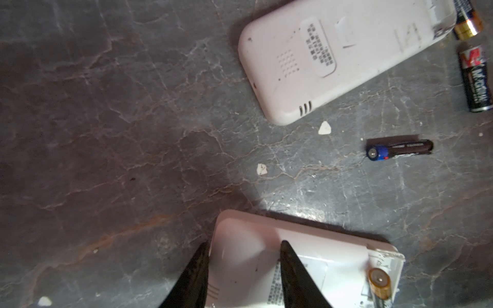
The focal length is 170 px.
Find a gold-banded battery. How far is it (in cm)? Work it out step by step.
Location: (379, 279)
Opposite edges: (371, 290), (390, 286)
Size in pixels = √((390 − 371)² + (290 − 286)²) = 19 px
Real size ≈ 1.1 cm
Depth = focal length × real size ÷ size in pixels = 170 × 1.1 ÷ 19 = 9.8 cm
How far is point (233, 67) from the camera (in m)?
0.103
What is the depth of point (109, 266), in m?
0.102
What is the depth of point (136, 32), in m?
0.095
